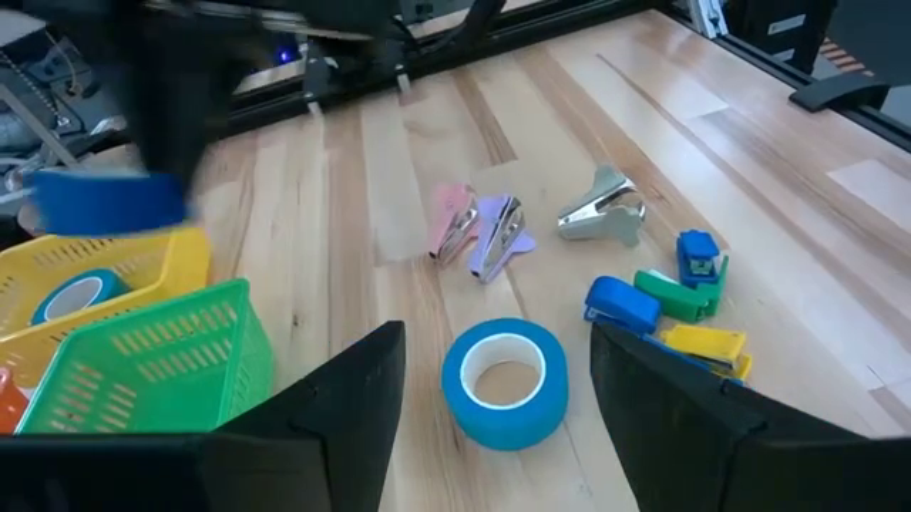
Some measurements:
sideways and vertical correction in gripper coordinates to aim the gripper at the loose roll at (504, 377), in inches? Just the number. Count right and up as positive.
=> [0.6, -3.6]
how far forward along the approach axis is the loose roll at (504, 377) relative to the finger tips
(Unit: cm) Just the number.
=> 11.8
